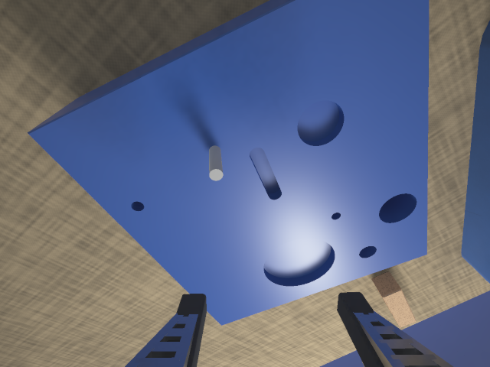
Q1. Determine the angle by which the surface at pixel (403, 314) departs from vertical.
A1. 90 degrees

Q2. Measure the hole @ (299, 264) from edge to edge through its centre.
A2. 4cm

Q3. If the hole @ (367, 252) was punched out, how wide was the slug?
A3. 1cm

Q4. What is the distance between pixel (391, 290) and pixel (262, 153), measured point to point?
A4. 20cm

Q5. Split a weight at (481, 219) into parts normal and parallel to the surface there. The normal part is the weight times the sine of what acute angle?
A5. 0 degrees

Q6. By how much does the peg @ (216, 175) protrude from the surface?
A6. 2cm

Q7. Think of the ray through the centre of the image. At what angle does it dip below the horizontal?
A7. 55 degrees

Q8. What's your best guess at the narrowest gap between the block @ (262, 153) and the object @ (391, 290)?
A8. 8cm

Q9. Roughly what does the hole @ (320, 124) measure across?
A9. 2cm

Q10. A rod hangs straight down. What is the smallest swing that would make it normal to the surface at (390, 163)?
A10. 0 degrees

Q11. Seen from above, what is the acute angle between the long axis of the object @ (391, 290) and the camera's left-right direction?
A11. 58 degrees

